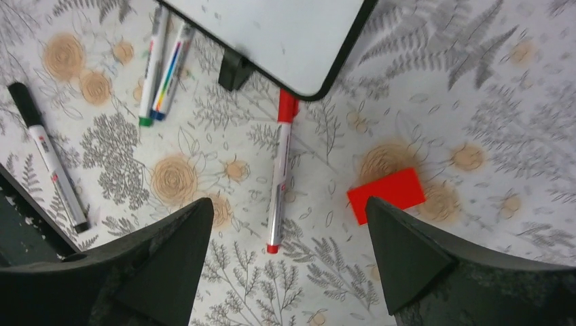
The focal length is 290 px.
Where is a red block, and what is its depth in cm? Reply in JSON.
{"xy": [397, 188], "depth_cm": 20.6}
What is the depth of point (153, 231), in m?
0.095
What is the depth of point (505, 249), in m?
0.210
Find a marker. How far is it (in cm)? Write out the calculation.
Location: (17, 88)
Edge pixels: (15, 83), (85, 230)
Size in pixels = sqrt((85 - 15)^2 + (230 - 83)^2) = 163 px
True size: about 14.1 cm
Distance = focal length * true size / size in pixels = 290 * 14.1 / 163 = 25.1 cm
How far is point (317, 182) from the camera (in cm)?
22.7
